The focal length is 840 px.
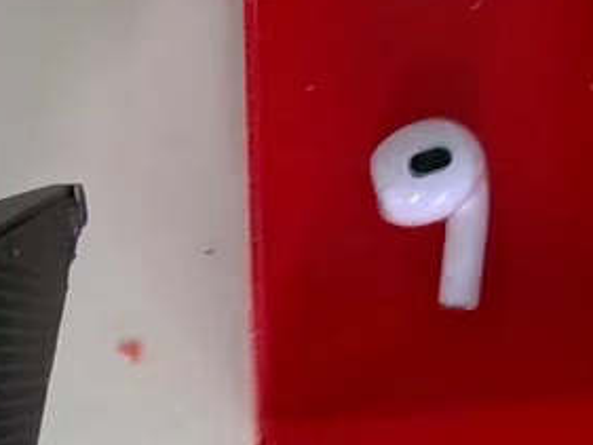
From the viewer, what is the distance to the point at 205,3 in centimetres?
15.3

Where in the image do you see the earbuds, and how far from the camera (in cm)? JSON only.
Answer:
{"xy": [433, 192], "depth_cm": 14.5}

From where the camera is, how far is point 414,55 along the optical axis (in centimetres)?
15.7

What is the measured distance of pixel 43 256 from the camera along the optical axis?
92 millimetres

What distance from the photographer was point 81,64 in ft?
0.505

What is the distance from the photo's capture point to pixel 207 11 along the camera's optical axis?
0.153m

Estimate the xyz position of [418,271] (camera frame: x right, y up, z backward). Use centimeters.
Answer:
(2.3, -0.9, -15.9)

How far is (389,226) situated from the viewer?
0.522 feet

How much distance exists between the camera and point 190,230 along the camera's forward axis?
15.7 centimetres

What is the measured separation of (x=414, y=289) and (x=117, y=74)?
0.226 feet

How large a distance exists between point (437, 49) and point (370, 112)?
18mm

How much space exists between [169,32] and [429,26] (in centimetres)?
4.9

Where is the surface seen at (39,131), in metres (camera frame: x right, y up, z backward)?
(-0.048, 0.017, -0.156)

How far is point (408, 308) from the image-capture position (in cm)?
15.9
